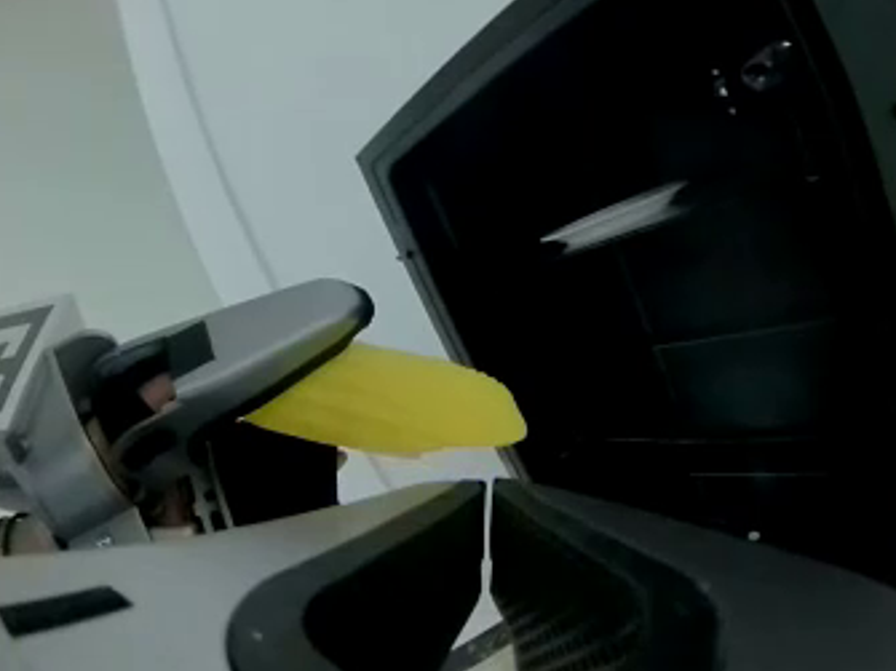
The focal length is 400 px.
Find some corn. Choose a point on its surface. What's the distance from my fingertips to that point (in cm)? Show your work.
Where the fingertips would meet: pixel (474, 479), depth: about 10.7 cm
Corn: pixel (381, 399), depth: about 15.0 cm
Ahead = object depth - fingertip depth = 15.0 - 10.7 = 4.3 cm
Right of the fingertips: about -3.9 cm
Down from the fingertips: about -1.0 cm
Total distance = sqrt(ahead^2 + right^2 + down^2) = sqrt(4.3^2 + (-3.9)^2 + (-1.0)^2) = 5.9 cm
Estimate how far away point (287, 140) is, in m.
0.695
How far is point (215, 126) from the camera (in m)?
0.652
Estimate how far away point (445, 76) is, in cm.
27.2
